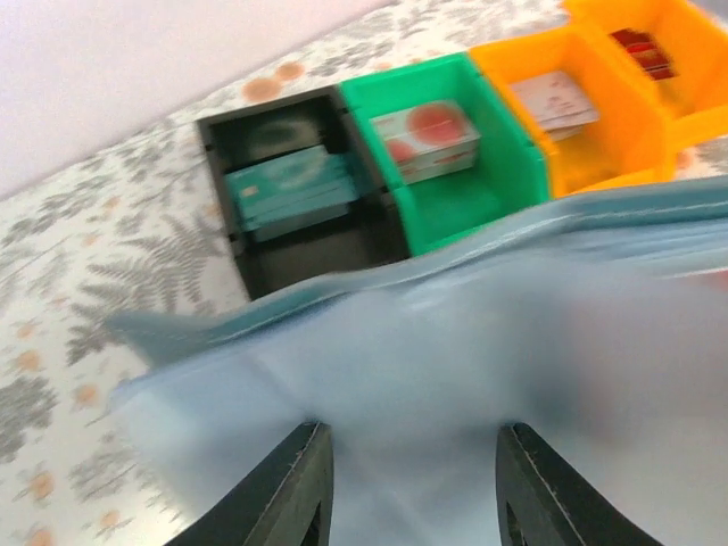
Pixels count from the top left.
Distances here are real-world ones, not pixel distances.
From pixel (42, 299) to pixel (48, 315) it is 17 mm.
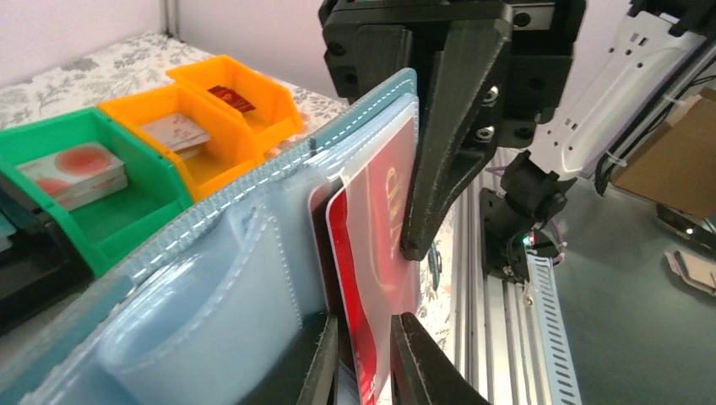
From pixel (687, 134) to pixel (641, 84) it is 479 mm.
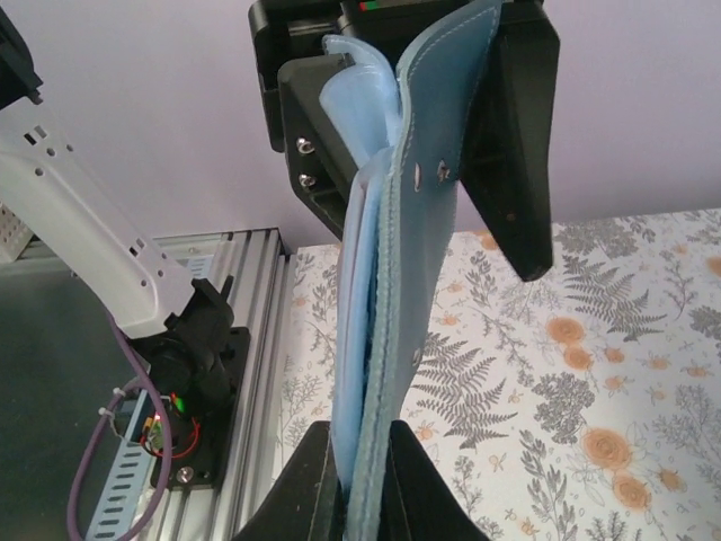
From pixel (288, 445) to pixel (186, 64) it is 467 mm.
